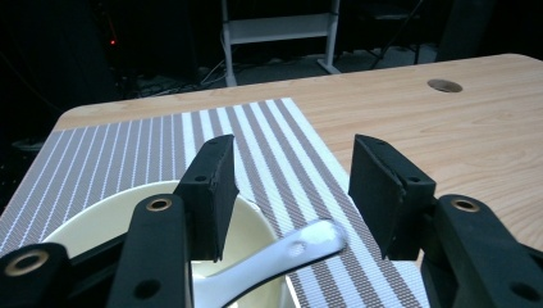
- Identify the one closer to the camera: the point at x=36, y=241 or the point at x=455, y=140.
= point at x=36, y=241
- How far off is the point at x=455, y=140 from the cream bowl at x=115, y=225 in m?
= 0.347
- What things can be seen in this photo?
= A bowl, a spoon, a striped placemat, a wooden table, a metal stand and black gripper fingers are in view.
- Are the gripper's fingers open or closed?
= The gripper's fingers are open, with a gap between them.
- how far away is the cream bowl at x=115, y=225 from the camera in this shot
(Unit: m)
= 0.160
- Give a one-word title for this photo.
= Tabletop
- Give me the depth of the point at x=74, y=87. (Unit: m)
= 1.366
